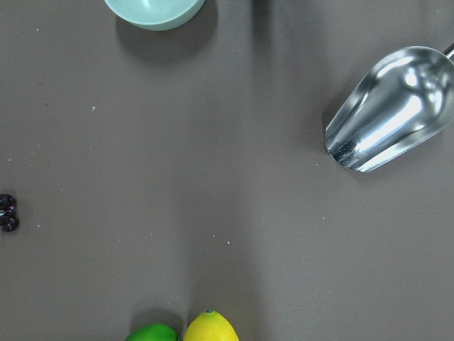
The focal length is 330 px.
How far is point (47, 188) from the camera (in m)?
0.438
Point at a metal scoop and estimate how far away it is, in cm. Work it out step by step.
Location: (390, 106)
Edges: (371, 67), (419, 144)
Span in pixels = √((419 - 371)² + (144 - 67)²) = 91 px
Real span ≈ 9.9 cm
Depth = focal length × real span / span in pixels = 330 × 9.9 / 91 = 35.9 cm
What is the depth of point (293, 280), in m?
0.394
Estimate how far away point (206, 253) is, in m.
0.409
